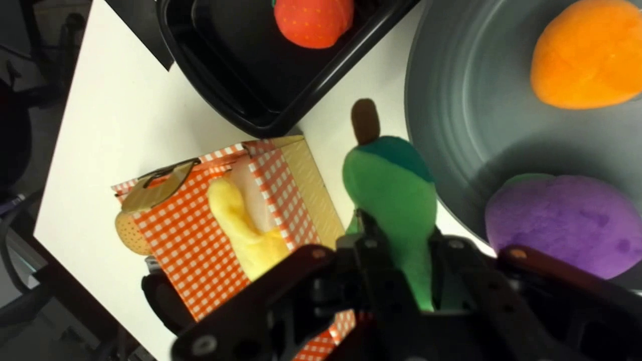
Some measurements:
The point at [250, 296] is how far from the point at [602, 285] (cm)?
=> About 9.9 centimeters.
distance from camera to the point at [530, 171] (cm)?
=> About 26.2 centimeters.
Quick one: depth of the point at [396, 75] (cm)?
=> About 27.0 centimeters.
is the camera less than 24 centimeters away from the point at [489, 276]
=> Yep.
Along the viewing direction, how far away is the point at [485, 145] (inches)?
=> About 10.5 inches.
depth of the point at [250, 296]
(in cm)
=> About 10.0 centimeters.
